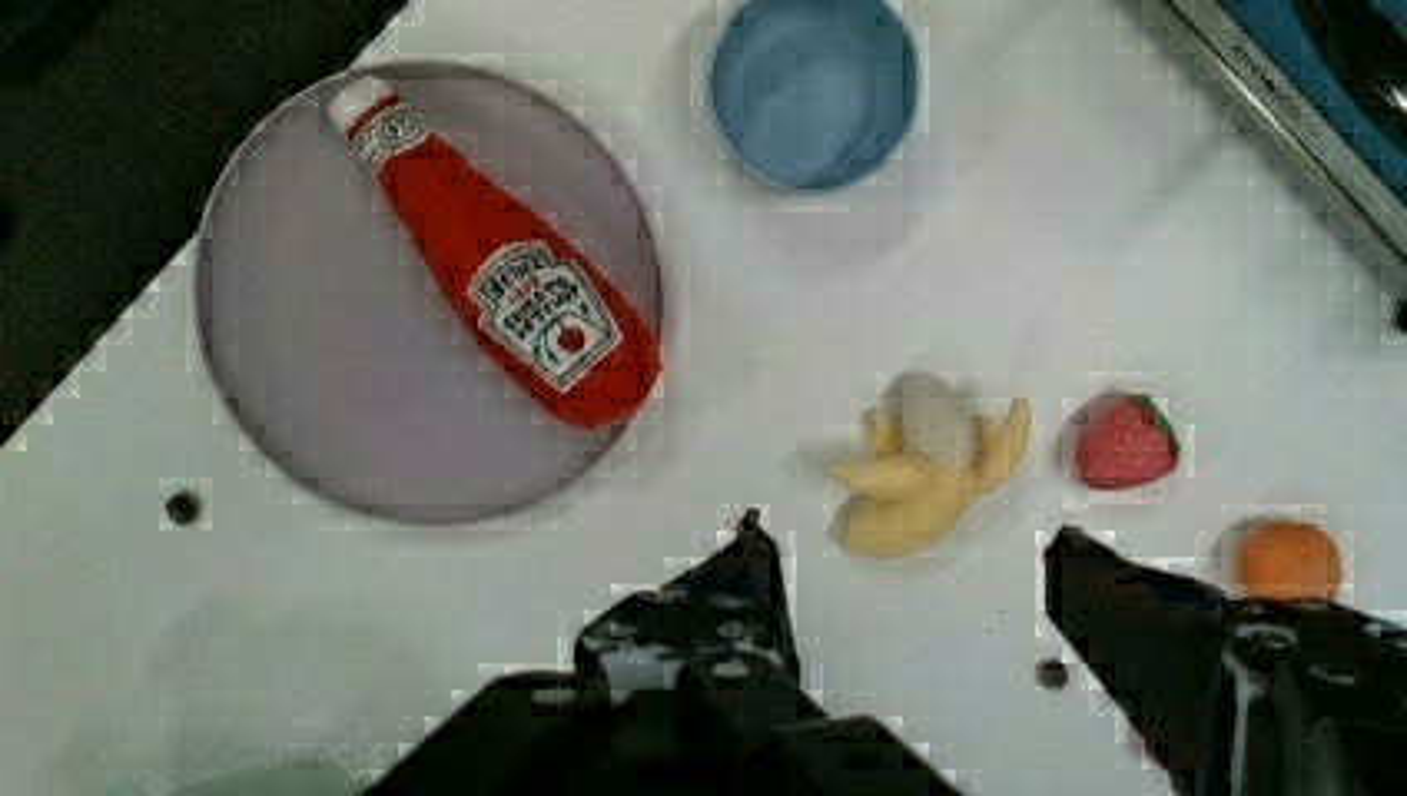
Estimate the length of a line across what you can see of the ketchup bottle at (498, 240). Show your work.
True span ≈ 6.2 cm
Opposite edges: (444, 290), (533, 210)
Span in pixels = sqrt((533 - 444)^2 + (290 - 210)^2) = 120 px
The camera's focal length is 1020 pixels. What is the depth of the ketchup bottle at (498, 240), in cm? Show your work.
Distance = focal length * true span / span in pixels = 1020 * 6.2 / 120 = 52.7 cm
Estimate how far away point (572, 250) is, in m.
0.531
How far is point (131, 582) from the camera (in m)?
0.580
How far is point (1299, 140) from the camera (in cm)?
56.8
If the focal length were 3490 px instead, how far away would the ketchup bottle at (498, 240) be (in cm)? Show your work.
Distance = focal length * true span / span in pixels = 3490 * 6.2 / 120 = 180.3 cm
